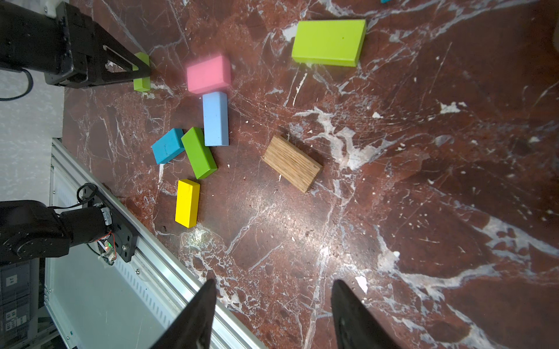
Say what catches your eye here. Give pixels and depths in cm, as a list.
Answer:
- dark green block (198, 153): 26.1 cm
- flat lime block (329, 42): 17.5 cm
- teal block (167, 146): 28.9 cm
- yellow block (187, 203): 27.9 cm
- light blue block (215, 119): 24.3 cm
- brown wooden block (292, 162): 20.1 cm

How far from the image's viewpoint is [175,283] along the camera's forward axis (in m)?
0.330

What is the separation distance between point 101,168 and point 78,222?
0.114 m

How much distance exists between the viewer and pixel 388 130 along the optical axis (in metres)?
0.173

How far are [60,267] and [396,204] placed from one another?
871mm

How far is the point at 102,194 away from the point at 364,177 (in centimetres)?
51.3

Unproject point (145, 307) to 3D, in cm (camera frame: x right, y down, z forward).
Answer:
(-24.4, 23.7, 37.5)

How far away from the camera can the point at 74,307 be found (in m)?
0.554

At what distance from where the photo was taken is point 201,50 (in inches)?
10.33

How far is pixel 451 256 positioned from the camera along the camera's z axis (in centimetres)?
16.0

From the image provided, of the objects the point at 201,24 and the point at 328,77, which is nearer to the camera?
the point at 328,77

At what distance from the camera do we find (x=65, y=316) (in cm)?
59.8

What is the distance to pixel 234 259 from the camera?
26.7 cm

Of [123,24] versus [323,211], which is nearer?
[323,211]

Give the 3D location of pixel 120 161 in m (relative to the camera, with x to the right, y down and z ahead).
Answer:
(-0.297, -0.024, 0.381)

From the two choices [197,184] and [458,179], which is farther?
[197,184]

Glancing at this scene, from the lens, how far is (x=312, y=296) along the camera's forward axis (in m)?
0.220

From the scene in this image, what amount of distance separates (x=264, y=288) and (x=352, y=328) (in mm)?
199
